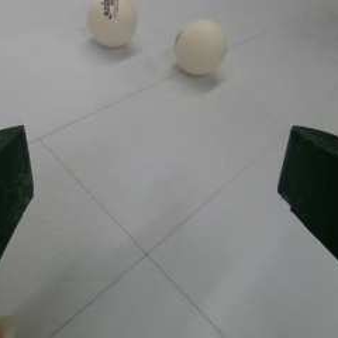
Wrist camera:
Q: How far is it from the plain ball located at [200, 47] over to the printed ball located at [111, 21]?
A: about 6.8 cm
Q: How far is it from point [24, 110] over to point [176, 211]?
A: about 11.4 cm
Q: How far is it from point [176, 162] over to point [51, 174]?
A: about 7.3 cm
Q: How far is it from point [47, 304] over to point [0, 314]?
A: about 1.8 cm
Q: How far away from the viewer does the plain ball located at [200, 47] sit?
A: about 22.2 cm
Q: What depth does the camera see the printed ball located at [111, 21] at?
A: about 22.2 cm
